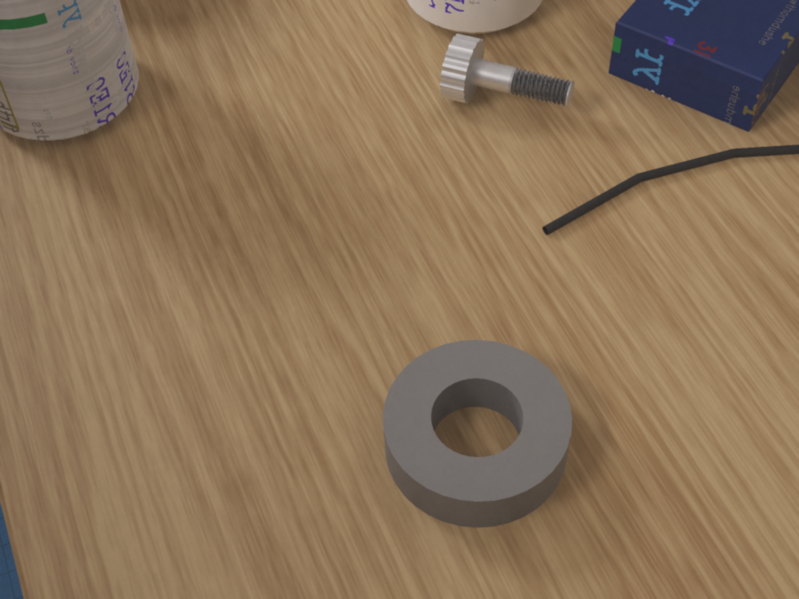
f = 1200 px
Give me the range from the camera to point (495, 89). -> 20.6 inches
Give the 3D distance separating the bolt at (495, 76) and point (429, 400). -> 6.6 inches
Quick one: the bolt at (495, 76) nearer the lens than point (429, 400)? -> no
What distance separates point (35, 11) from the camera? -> 18.4 inches
